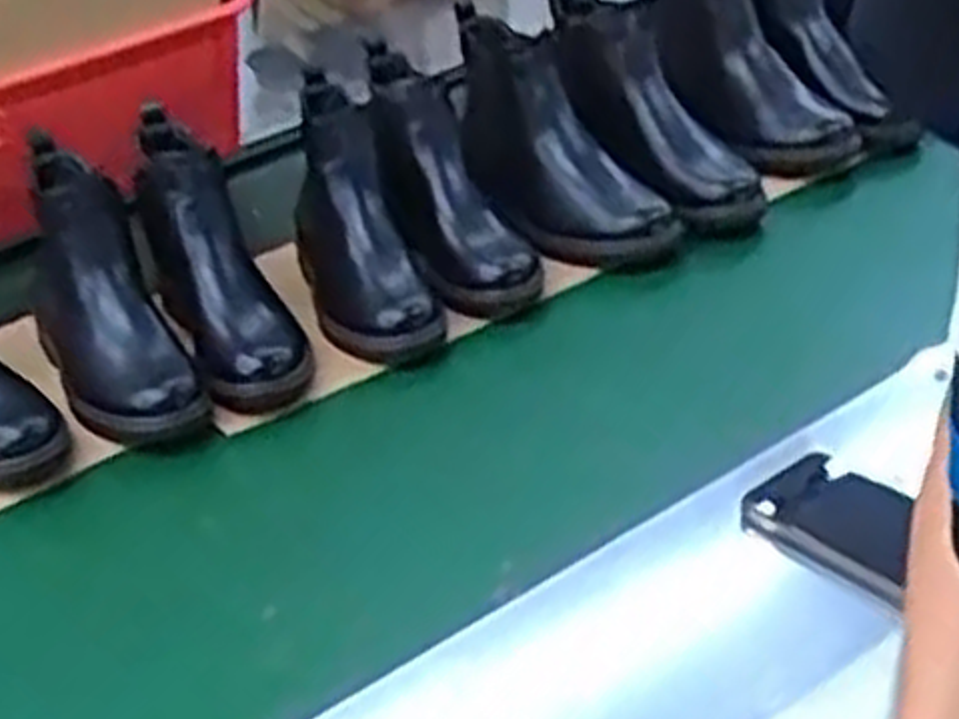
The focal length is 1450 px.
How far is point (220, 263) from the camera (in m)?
1.14
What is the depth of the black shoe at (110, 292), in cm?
115.8
